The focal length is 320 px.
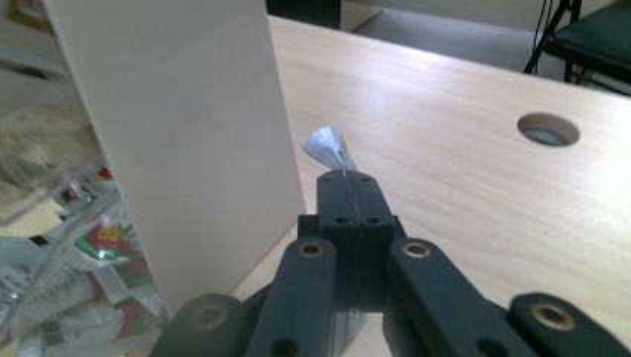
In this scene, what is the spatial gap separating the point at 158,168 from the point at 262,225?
0.310 feet

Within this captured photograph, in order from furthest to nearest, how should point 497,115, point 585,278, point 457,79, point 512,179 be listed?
point 457,79, point 497,115, point 512,179, point 585,278

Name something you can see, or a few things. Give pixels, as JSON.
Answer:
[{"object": "small silvery sachet", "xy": [329, 148]}]

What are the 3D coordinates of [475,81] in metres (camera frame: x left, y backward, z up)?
(-0.178, -0.357, 0.108)

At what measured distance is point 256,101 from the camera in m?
0.170

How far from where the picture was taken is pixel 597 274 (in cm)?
20.2

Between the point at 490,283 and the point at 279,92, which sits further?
the point at 490,283

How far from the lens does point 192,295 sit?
19.1 cm

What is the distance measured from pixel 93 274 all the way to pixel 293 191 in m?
0.129

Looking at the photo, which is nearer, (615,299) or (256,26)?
(256,26)

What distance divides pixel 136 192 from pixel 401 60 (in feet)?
1.177

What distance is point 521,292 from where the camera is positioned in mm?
200

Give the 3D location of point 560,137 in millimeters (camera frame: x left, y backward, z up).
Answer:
(-231, -302, 38)

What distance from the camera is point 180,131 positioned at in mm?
141

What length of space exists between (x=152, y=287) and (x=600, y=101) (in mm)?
413

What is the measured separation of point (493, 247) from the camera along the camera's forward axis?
22.3 centimetres

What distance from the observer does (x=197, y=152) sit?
0.152 m

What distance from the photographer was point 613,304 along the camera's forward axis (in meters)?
0.189
